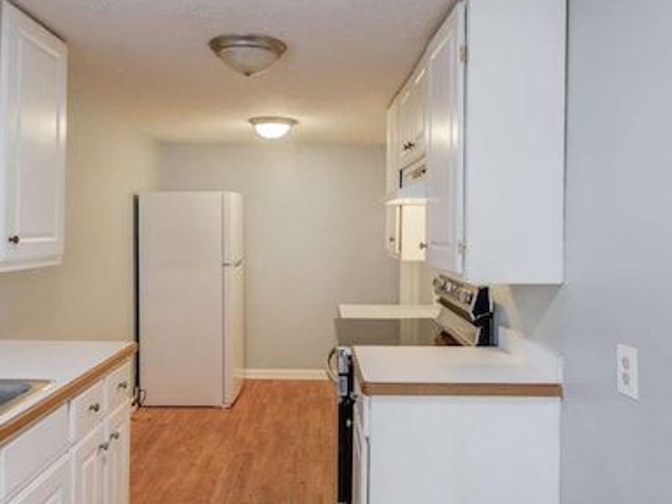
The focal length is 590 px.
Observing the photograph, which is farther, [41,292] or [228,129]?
[228,129]

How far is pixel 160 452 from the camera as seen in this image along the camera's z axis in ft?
12.0

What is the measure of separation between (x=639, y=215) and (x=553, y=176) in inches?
17.3

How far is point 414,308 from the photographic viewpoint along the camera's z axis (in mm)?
4143

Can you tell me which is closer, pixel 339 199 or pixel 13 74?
pixel 13 74

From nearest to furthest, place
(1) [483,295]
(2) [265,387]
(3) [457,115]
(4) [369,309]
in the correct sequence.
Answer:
(3) [457,115], (1) [483,295], (4) [369,309], (2) [265,387]

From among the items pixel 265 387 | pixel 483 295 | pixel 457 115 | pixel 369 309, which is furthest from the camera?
pixel 265 387

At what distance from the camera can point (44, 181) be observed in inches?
85.7

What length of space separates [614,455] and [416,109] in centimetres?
157

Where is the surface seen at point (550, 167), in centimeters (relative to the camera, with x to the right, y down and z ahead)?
(67, -27, 190)

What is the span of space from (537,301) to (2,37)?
202cm

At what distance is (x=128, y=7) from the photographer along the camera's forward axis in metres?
1.95

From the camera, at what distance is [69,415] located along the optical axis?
1.87 meters

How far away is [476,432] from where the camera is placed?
6.36ft

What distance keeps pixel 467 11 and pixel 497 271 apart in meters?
0.82

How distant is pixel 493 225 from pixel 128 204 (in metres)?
3.30

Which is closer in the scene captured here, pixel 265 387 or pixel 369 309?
pixel 369 309

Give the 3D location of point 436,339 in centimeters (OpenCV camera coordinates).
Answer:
(49, 43, 293)

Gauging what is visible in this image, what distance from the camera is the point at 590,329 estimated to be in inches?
68.8

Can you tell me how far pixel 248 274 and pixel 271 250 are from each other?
0.31 meters

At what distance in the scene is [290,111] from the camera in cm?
372

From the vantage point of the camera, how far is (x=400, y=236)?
343 cm

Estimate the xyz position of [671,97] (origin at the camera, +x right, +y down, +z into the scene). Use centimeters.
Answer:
(75, -35, 136)
